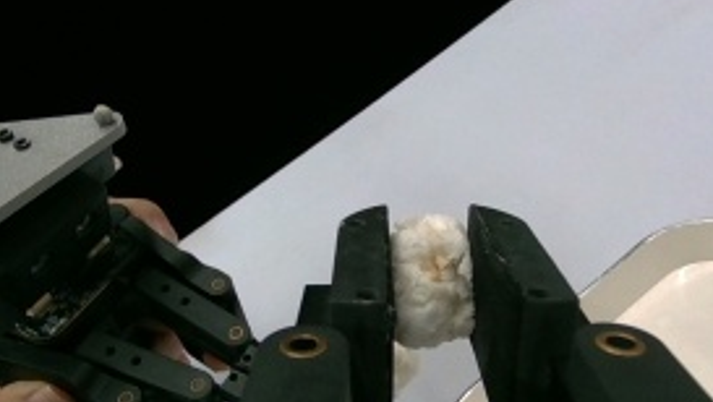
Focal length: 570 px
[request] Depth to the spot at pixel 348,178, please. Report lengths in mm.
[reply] 453 mm
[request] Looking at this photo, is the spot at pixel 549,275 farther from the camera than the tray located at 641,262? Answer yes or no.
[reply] no
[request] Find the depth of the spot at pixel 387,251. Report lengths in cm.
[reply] 8.9 cm
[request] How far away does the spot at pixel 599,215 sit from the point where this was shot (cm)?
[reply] 28.1 cm
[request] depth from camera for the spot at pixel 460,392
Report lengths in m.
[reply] 0.246 m
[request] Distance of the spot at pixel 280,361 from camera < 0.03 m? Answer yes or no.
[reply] no
